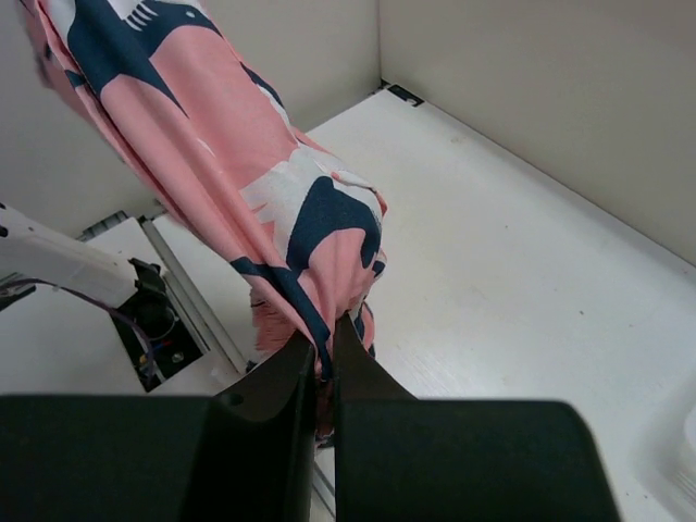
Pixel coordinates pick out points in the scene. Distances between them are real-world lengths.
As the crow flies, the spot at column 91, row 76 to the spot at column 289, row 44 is 89.6 cm.
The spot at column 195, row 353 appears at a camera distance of 70.1 cm.
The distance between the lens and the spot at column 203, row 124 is 12.9 cm.
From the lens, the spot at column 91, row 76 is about 12.2 cm away.
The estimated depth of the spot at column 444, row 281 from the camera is 73.5 cm.
